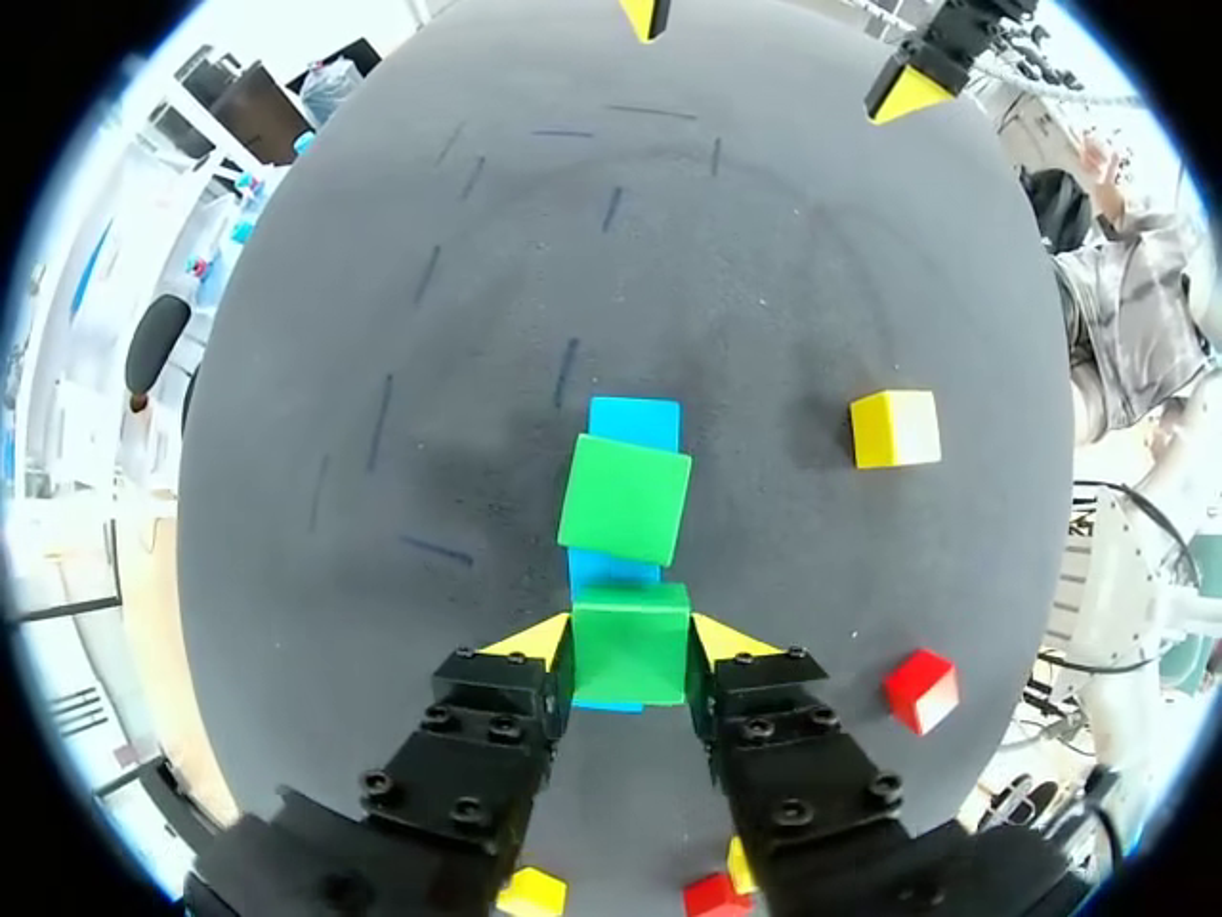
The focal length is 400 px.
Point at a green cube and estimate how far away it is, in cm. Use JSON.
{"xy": [625, 495], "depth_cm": 10.6}
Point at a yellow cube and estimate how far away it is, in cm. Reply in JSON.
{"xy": [892, 421], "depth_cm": 13.5}
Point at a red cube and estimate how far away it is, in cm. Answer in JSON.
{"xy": [923, 688], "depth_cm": 13.3}
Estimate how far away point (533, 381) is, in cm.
16.6
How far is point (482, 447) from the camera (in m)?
0.164
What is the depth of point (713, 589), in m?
0.161
